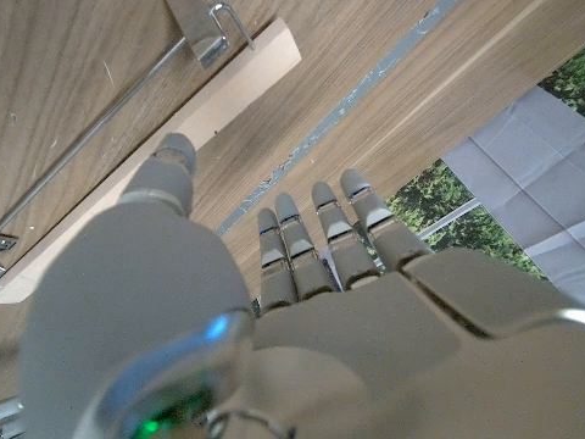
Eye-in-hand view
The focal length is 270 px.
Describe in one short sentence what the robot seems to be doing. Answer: The robot hand seems to be reaching towards a wooden surface with metal hardware on it.
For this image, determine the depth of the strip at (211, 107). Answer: 192 millimeters
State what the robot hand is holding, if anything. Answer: nothing that can be seen
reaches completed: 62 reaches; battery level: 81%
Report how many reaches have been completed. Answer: 62 reaches
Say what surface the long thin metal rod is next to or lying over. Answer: a wooden surface
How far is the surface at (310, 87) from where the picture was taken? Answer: 244 millimeters
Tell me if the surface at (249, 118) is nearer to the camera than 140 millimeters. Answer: no
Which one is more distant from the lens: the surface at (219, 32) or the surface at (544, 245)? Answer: the surface at (544, 245)
